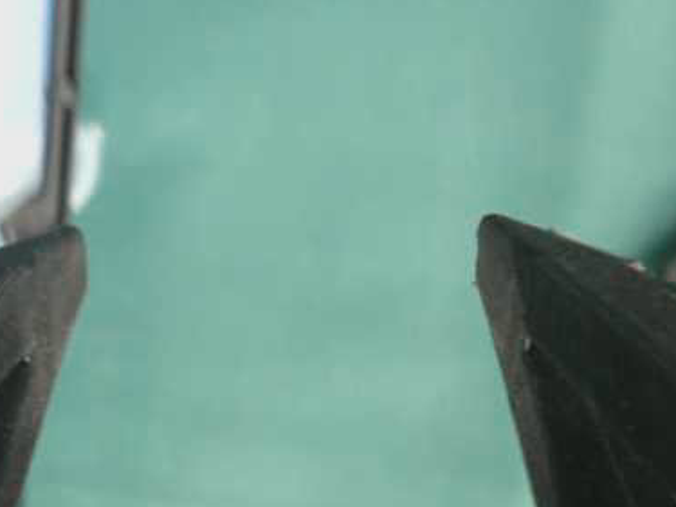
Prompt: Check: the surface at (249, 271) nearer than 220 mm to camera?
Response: no

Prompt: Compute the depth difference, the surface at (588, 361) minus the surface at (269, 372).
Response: -329 mm

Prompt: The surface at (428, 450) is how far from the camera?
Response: 457 mm

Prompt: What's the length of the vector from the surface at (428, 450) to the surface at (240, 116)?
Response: 148 mm

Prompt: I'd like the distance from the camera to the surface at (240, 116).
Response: 423 mm

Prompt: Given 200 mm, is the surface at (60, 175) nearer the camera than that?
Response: no

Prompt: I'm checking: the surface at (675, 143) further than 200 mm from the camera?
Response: yes

